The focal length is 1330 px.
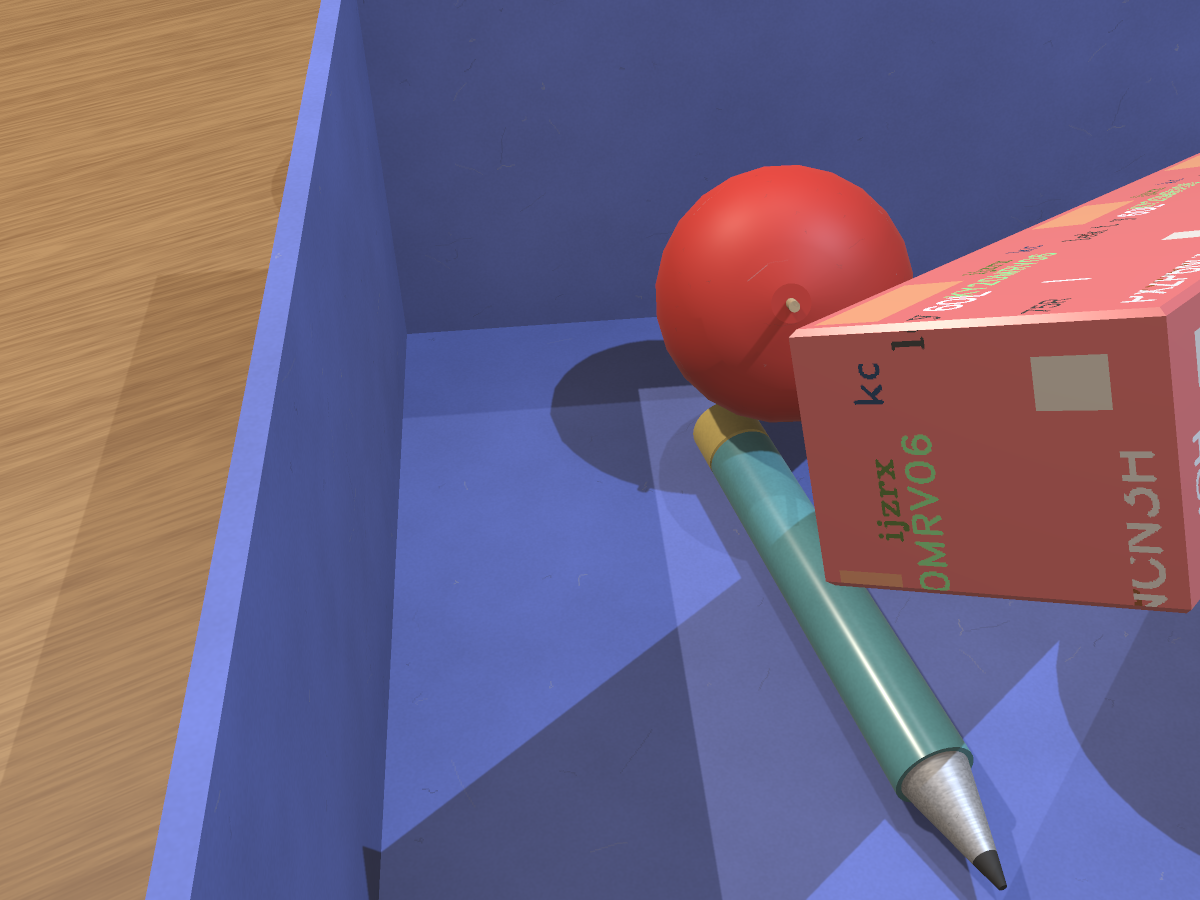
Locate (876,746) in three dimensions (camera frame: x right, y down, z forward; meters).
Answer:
(0.057, 0.061, 0.275)

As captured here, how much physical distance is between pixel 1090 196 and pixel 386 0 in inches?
8.29

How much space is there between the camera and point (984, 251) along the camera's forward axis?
0.20m

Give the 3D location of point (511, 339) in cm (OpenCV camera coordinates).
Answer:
(-2.7, -3.3, 40.2)

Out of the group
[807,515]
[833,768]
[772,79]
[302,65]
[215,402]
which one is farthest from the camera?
[302,65]

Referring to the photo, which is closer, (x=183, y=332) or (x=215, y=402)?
(x=215, y=402)

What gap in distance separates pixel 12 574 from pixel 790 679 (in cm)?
19.9

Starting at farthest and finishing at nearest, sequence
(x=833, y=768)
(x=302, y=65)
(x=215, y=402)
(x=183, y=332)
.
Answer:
(x=302, y=65) → (x=183, y=332) → (x=215, y=402) → (x=833, y=768)

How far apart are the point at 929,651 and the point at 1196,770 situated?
2.36 inches

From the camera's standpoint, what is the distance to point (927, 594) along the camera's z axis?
320 mm

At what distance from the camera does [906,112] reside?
1.215 feet

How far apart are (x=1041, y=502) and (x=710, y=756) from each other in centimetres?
15.3

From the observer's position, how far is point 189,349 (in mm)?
412

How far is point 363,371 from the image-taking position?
0.977ft

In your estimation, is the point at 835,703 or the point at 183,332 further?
the point at 183,332

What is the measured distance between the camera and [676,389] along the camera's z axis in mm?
382

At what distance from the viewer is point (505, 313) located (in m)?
0.40

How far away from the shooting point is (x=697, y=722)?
0.961 ft

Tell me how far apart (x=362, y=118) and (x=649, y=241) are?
9.7 cm

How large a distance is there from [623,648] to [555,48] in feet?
0.52

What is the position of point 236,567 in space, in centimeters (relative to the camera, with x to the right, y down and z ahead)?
(-4.6, 1.5, 16.9)

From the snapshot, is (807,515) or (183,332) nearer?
(807,515)

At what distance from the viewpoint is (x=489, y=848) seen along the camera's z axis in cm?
27.1
